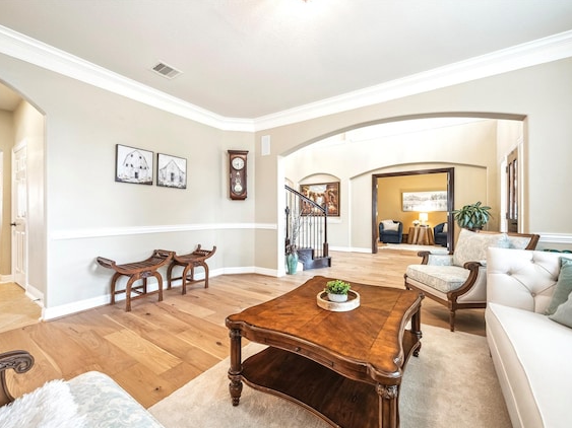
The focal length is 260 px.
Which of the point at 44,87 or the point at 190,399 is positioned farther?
the point at 44,87

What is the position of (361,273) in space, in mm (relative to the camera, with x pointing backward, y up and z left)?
(-4669, -1046, -1307)

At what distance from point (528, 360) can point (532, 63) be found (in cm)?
291

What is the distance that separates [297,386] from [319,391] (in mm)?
116

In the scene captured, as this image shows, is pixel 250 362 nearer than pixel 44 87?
Yes

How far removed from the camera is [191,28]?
7.42 feet

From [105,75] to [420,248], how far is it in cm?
842

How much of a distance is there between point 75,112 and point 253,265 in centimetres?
322

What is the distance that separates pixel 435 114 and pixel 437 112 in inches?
2.1

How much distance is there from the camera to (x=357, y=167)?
7.24m

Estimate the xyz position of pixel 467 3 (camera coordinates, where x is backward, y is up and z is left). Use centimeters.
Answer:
(-210, 163, -140)

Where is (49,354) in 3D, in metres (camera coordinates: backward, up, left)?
(-1.91, -1.08, 1.82)

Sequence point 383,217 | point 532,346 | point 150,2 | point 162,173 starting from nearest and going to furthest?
1. point 532,346
2. point 150,2
3. point 162,173
4. point 383,217

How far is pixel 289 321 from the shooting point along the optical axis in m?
1.42

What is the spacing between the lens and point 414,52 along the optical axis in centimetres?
270

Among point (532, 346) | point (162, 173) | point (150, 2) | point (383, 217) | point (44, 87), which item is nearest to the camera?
point (532, 346)

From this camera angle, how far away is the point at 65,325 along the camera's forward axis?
240cm

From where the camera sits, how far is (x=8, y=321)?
8.10 feet

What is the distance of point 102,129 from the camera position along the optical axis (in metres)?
2.90

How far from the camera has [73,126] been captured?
2.67 metres

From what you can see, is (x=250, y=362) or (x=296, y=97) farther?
(x=296, y=97)

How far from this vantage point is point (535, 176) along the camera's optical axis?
270cm

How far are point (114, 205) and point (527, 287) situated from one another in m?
3.92
